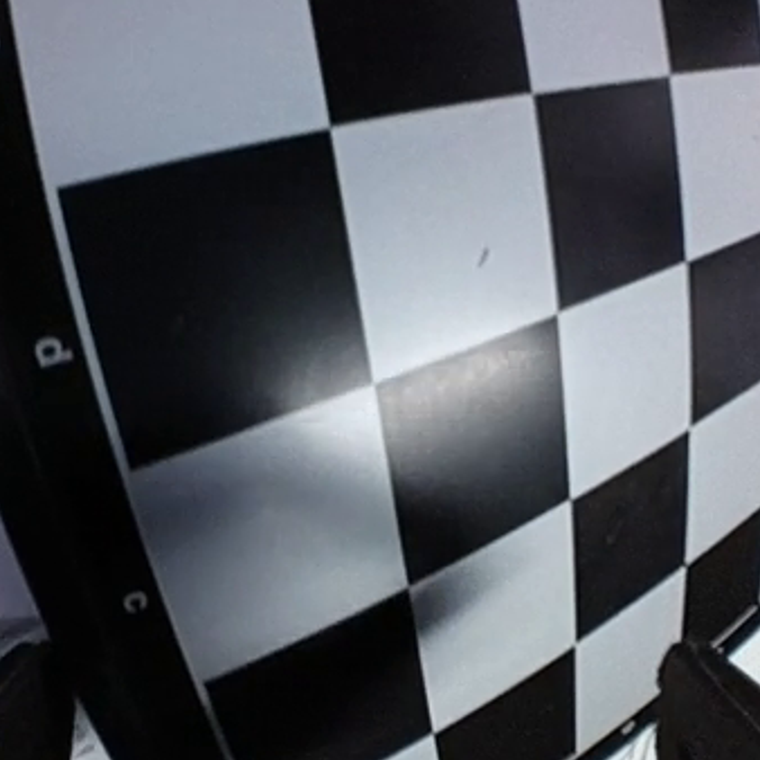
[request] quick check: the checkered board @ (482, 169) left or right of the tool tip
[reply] Easy: right.
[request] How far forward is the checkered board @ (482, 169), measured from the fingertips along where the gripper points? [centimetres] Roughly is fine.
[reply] 3 centimetres from the fingertips.
